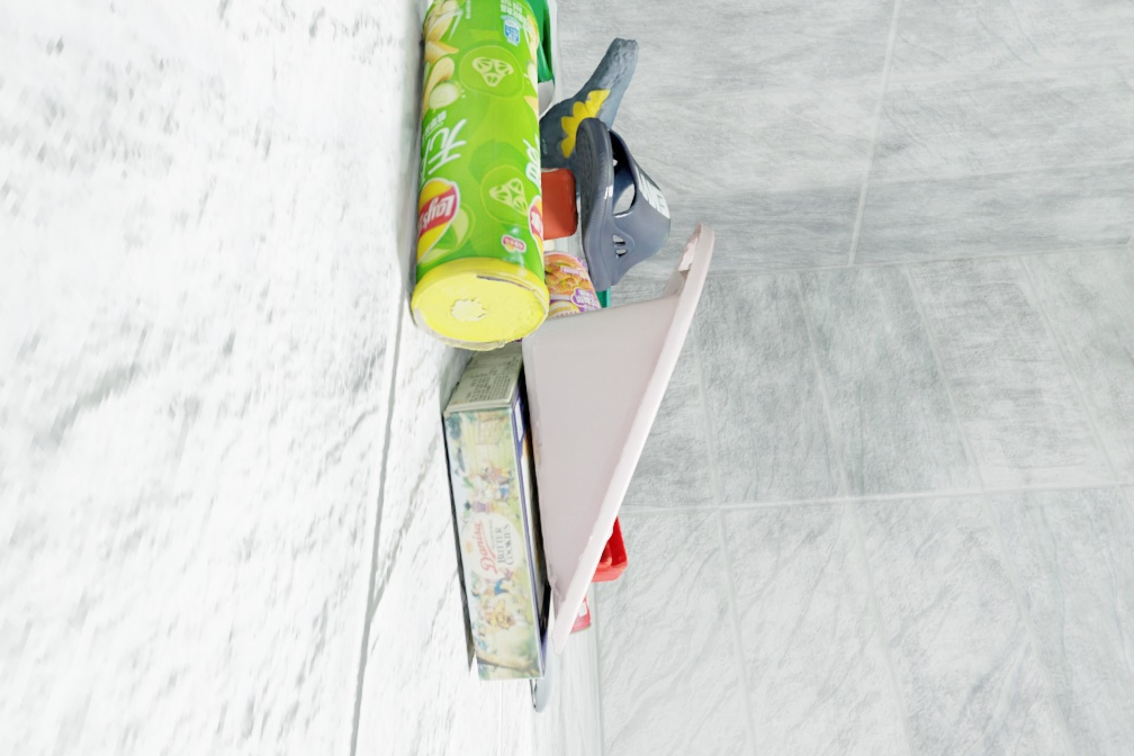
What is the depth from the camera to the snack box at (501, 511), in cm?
70.5
